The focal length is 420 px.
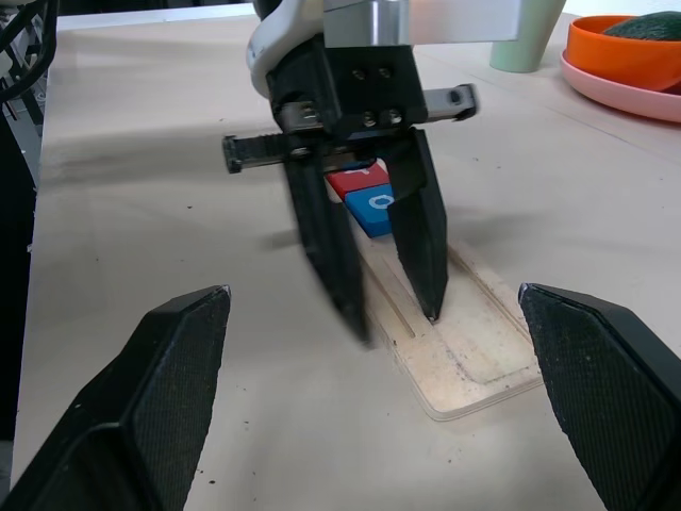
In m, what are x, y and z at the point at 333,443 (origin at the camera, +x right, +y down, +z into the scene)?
(-0.001, 0.058, 0.129)

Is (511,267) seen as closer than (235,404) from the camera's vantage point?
No

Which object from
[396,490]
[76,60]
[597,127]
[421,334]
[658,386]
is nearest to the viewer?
[658,386]

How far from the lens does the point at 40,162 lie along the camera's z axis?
0.916ft

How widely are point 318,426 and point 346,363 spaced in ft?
0.083

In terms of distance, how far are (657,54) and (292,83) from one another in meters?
0.350

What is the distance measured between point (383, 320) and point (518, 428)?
0.059m

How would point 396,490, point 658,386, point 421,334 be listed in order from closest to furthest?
1. point 658,386
2. point 396,490
3. point 421,334

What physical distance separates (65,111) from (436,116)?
0.338m

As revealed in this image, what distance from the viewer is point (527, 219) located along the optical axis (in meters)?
0.214

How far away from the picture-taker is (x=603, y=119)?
325mm

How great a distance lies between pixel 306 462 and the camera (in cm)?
12.5

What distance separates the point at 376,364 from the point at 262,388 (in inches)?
1.60

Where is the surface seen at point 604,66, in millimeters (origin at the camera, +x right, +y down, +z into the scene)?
(226, -159, 348)

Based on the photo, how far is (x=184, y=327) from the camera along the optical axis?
0.242 feet

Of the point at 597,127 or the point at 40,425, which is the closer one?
the point at 40,425

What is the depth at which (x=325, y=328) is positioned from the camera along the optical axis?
0.162m

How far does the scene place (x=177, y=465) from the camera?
0.070 meters

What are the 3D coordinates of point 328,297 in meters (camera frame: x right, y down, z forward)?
(-0.003, 0.016, 0.159)

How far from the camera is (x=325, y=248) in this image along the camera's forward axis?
0.504 ft

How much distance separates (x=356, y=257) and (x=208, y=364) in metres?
0.083

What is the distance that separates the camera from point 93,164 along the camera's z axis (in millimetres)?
275

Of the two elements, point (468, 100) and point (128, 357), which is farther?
point (468, 100)
